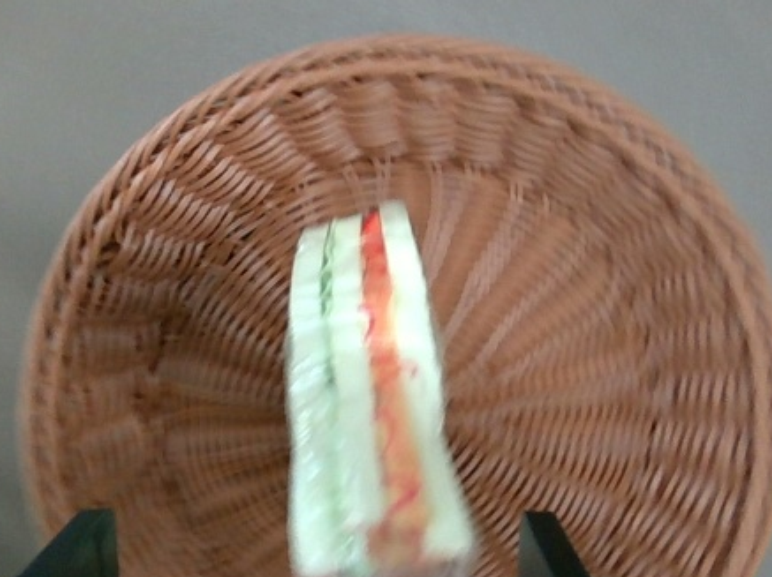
How far the fingers are from the basket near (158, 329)? Tell me briefly.
I'd put it at 16.2 centimeters.

How far the fingers are from the sandwich? Tell me briefly.
I'd put it at 5.3 centimeters.

